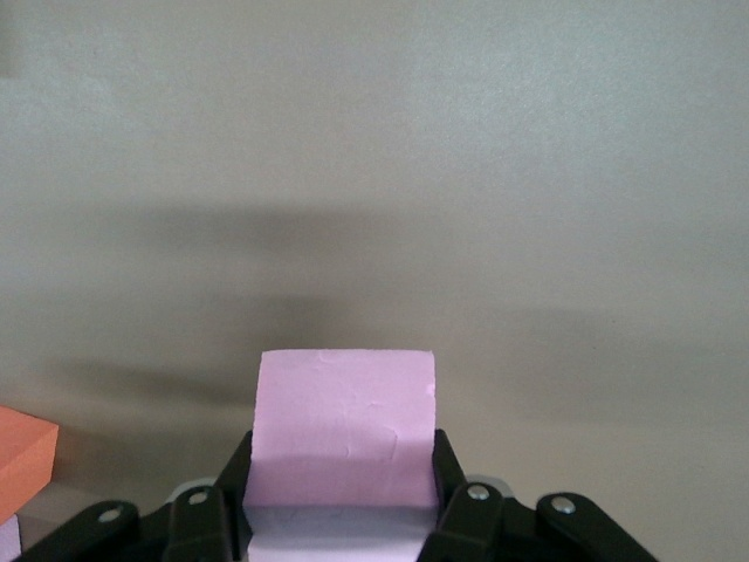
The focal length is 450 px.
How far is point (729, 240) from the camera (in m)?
0.283
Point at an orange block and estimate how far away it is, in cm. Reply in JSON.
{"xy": [27, 438], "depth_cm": 34.2}
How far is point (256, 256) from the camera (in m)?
0.311
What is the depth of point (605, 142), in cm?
27.3
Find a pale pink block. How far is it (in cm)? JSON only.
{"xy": [344, 426], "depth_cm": 13.6}
